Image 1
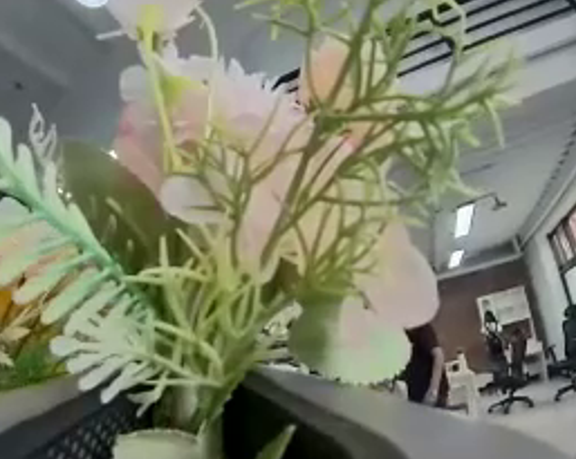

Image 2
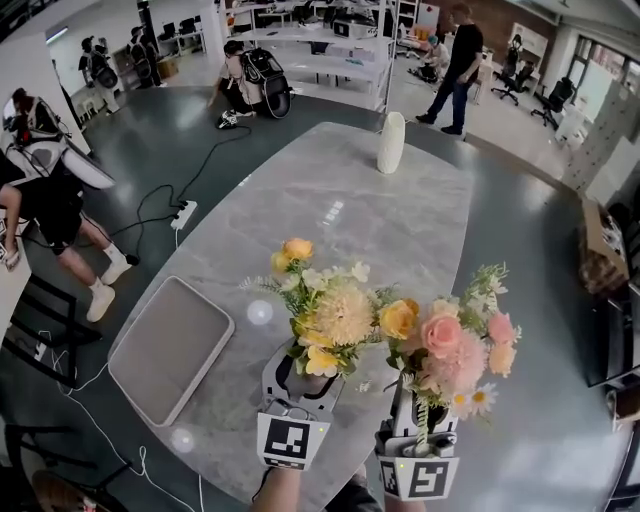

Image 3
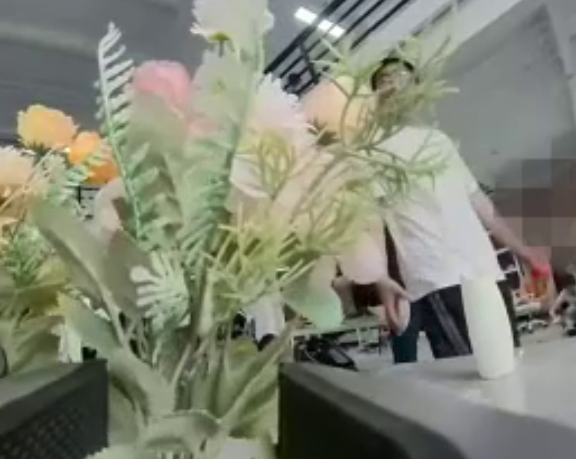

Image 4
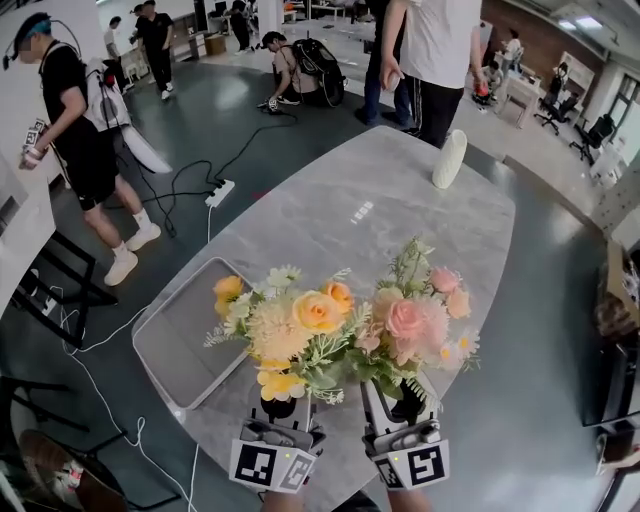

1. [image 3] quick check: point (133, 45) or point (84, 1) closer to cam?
point (84, 1)
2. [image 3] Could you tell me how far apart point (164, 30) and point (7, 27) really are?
roughly 269 cm
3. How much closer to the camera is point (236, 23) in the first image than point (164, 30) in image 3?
91 cm
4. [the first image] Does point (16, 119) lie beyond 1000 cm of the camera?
no
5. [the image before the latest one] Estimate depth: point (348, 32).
roughly 300 cm
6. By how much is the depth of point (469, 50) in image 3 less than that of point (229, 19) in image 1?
186 cm
